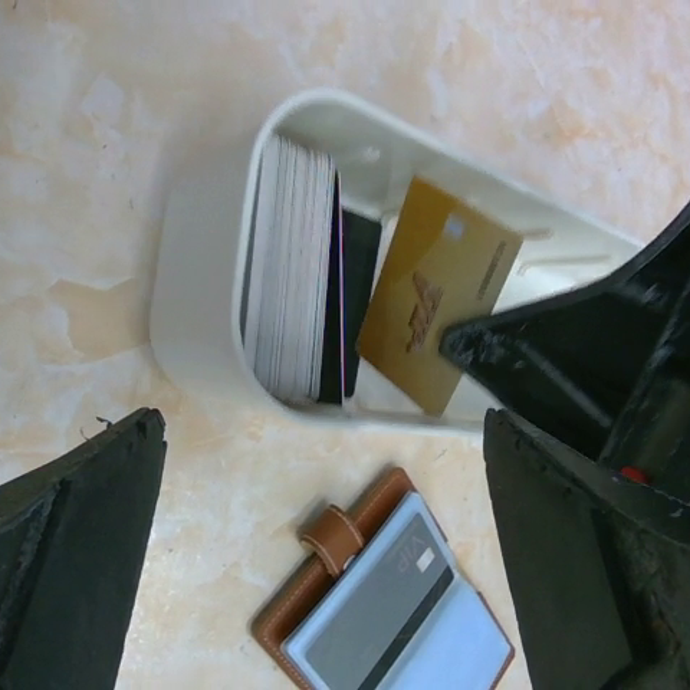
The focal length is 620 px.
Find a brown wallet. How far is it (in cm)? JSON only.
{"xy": [339, 532], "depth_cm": 27.5}
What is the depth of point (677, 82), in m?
0.48
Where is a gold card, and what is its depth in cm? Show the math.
Pixel: (449, 259)
Edge pixels: (391, 380), (469, 207)
Size in the image = √((469 - 391)² + (380 - 207)²) = 190 px
Real size ≈ 7.8 cm
Depth = focal length · real size / size in the image = 620 · 7.8 / 190 = 25.5 cm
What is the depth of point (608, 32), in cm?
42.6
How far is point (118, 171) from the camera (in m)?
0.23
